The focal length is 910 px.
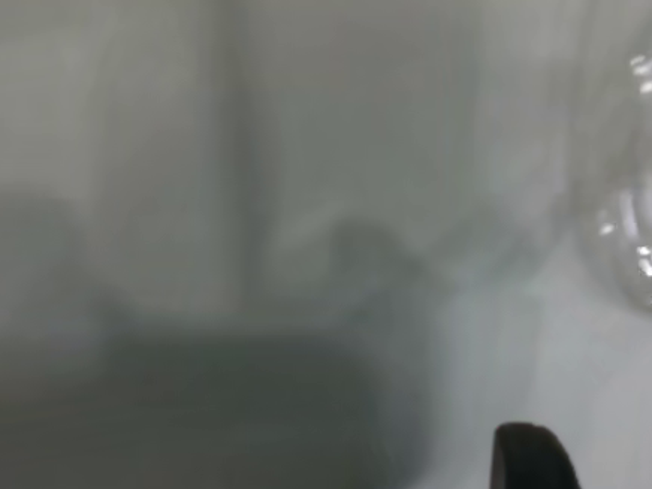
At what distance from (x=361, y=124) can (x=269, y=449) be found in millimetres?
42

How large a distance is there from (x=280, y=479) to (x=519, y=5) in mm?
72

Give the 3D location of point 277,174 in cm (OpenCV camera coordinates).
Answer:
(-0.5, -0.8, 10.1)

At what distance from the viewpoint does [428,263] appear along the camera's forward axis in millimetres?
128

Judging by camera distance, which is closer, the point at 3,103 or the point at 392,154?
the point at 3,103

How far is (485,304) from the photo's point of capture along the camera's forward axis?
143 millimetres

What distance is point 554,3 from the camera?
0.436 feet

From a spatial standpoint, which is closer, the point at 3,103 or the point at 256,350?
the point at 3,103

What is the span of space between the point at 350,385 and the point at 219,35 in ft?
0.174

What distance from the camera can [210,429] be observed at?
4.20 inches

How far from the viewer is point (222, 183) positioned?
0.095m

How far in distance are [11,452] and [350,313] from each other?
4.6 cm

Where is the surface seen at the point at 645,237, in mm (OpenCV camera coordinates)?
(63, -1, 182)

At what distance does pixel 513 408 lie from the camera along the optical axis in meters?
0.162

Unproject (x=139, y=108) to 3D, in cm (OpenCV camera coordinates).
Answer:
(-1.7, -1.3, 8.5)

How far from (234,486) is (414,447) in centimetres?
3.7

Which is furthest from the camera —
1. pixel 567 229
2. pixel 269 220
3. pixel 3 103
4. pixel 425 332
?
pixel 567 229

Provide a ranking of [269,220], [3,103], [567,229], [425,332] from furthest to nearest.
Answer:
[567,229]
[425,332]
[269,220]
[3,103]

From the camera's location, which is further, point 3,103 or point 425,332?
point 425,332

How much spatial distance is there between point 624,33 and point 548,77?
0.023 m

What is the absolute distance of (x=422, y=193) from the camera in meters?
0.122

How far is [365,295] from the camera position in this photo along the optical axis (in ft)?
0.391

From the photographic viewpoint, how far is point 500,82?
12.8 centimetres
